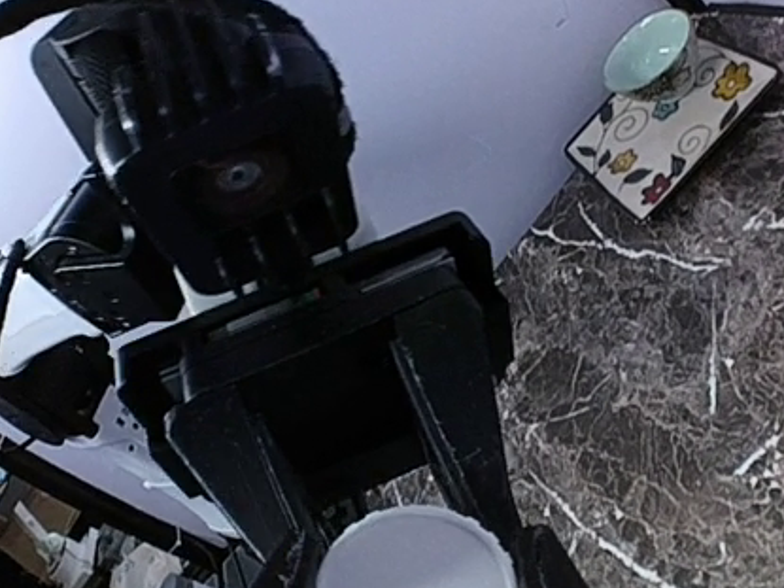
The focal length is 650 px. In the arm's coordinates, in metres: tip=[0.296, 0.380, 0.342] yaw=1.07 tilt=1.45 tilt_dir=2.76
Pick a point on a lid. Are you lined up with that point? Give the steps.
Lid: at (416, 585)
Spot straight below the gripper: (415, 557)
Gap right in the image ~ 0.008 m
Gap up in the image ~ -0.010 m
Image right, in the arm's axes = (cos(yaw), sin(yaw)) = (cos(1.07), sin(1.07)) = (0.480, 0.877)
Image up, in the arm's axes = (-sin(yaw), cos(yaw)) = (-0.877, 0.480)
Move = gap right * image right + gap up * image up = 0.008 * (0.480, 0.877) + (-0.010) * (-0.877, 0.480) = (0.013, 0.002) m
Target = tip + move = (0.296, 0.380) + (0.013, 0.002) = (0.309, 0.382) m
Length of the move = sqrt(0.013**2 + 0.002**2) = 0.013 m
Lined up (within 0.02 m)? 0.013 < 0.02, so yes
